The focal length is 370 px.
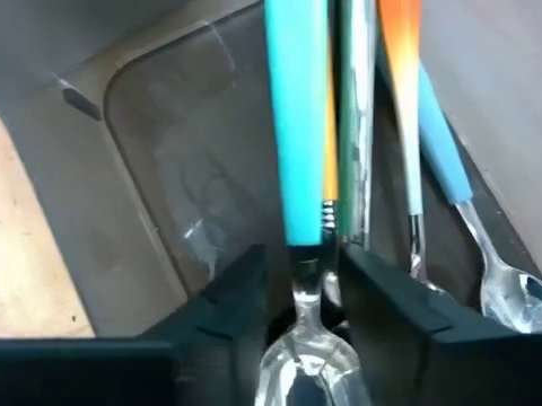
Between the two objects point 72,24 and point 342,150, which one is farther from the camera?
point 72,24

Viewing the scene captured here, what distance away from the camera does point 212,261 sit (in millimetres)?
138

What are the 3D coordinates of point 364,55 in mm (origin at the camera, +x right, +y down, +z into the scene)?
(28, -44, 109)

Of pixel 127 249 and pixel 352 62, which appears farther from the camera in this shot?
pixel 127 249

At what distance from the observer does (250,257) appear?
0.094m

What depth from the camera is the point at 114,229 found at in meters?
0.143

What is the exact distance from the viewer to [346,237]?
11.0 cm

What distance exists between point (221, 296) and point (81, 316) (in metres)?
0.095

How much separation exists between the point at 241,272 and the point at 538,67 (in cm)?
13.7

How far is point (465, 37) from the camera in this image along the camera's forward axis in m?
0.139

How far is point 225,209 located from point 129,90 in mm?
62

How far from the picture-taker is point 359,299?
0.286 ft

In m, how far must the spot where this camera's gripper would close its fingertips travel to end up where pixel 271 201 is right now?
0.037

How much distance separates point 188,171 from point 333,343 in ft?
0.266

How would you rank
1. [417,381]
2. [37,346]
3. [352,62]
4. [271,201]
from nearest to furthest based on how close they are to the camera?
[37,346], [417,381], [352,62], [271,201]

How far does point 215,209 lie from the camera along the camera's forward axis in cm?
14.0

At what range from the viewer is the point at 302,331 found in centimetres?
11.1

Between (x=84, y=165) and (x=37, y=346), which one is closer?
(x=37, y=346)

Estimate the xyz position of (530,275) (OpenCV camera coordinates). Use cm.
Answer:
(8.5, 2.4, 11.9)

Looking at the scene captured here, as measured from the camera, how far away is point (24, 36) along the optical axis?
154 millimetres

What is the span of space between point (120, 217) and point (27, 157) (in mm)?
47

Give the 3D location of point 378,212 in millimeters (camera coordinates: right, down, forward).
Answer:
(37, 3, 127)

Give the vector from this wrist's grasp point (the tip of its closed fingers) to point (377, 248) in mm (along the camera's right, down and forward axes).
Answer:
(24, -2, 17)

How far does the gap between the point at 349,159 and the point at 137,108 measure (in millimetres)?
89

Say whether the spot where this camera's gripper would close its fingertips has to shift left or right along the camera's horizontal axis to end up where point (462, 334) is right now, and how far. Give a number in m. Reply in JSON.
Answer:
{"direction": "right", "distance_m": 0.018}

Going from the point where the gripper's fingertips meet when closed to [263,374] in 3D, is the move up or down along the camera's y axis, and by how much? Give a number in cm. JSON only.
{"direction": "down", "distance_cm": 3.1}

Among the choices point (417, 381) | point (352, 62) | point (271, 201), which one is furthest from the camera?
point (271, 201)
